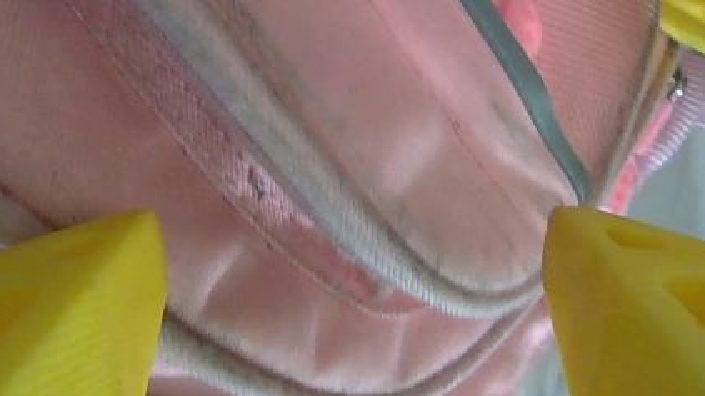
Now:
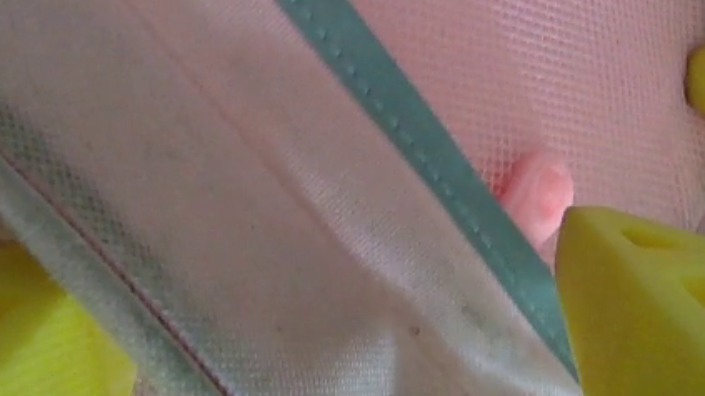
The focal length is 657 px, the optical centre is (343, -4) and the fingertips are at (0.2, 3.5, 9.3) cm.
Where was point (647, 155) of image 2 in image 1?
[593, 15]
